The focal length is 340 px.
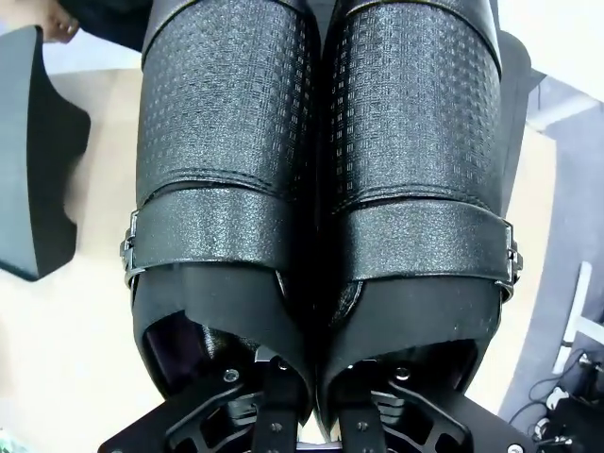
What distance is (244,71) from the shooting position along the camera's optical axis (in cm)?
10.0

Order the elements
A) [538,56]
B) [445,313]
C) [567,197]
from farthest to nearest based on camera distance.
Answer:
[567,197], [538,56], [445,313]

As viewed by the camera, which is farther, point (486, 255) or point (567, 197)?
point (567, 197)

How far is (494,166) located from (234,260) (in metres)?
0.091

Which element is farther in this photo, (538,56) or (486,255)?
(538,56)

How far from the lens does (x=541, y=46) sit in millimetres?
282

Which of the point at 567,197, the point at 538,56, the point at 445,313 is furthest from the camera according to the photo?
the point at 567,197

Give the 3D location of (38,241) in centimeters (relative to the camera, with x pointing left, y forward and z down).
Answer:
(26.2, 26.7, 0.8)

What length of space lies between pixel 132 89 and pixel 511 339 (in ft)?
1.574

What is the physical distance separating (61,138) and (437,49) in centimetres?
34.6

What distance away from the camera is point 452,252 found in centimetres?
8.7

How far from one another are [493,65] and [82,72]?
422mm

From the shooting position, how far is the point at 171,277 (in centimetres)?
9.5

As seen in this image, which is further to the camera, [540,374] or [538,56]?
[540,374]

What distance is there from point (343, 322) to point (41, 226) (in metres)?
0.325

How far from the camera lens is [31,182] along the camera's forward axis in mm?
248

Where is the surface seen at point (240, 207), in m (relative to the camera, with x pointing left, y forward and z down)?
(0.018, 0.096, -0.007)

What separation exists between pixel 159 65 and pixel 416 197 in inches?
3.90

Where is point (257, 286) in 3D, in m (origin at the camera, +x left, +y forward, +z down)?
(0.013, 0.096, 0.015)

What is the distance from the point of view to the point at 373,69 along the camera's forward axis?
0.102 metres

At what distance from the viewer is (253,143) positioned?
0.101 meters

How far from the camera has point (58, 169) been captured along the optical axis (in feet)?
0.929

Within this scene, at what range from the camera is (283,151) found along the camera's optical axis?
0.345 ft
